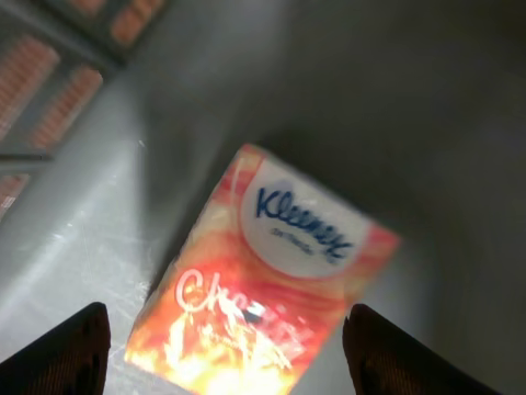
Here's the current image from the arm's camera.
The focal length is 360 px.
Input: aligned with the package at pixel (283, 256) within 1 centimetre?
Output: No.
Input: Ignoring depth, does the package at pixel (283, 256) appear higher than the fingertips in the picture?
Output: Yes.
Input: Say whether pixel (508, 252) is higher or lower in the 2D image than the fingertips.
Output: Higher.
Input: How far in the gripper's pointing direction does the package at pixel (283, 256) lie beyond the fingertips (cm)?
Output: 1.1
